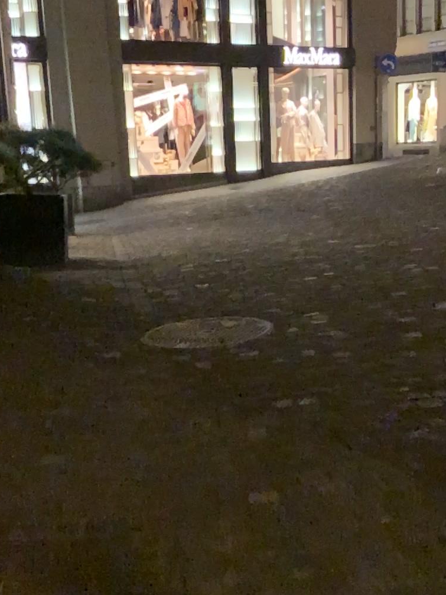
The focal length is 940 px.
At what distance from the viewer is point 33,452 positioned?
3284mm

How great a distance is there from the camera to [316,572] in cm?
243

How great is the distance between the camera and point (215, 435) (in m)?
3.40

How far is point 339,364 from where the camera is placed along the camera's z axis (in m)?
4.10

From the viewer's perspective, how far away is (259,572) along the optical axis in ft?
8.04

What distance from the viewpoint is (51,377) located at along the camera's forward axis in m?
4.15

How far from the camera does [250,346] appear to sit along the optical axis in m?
4.51

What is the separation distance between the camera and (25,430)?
350 cm

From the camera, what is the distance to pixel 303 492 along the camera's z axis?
2.87 meters
